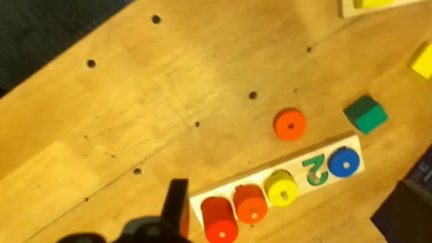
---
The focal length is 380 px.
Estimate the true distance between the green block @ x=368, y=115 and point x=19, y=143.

0.382 meters

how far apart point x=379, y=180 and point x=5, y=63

1.201 meters

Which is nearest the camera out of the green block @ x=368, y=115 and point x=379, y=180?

the green block @ x=368, y=115

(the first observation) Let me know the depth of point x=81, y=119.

0.417 meters

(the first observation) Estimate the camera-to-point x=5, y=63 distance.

1.257 meters

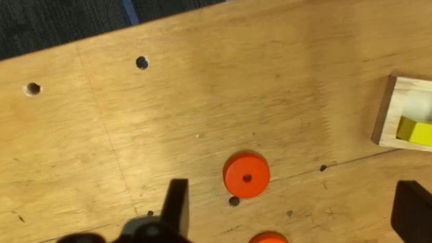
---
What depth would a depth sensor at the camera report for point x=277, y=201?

0.317 meters

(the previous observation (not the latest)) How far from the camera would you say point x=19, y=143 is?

0.418 meters

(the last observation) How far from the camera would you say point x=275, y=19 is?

0.280 meters

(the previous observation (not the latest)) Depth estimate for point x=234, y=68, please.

0.417 meters

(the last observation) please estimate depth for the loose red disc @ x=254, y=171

0.298 meters

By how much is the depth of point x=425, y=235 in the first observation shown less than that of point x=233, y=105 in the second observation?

0.161 meters

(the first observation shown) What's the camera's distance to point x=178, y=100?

0.423 meters

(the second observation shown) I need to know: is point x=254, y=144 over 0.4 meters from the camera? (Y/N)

N

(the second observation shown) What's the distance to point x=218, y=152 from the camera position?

0.303 meters

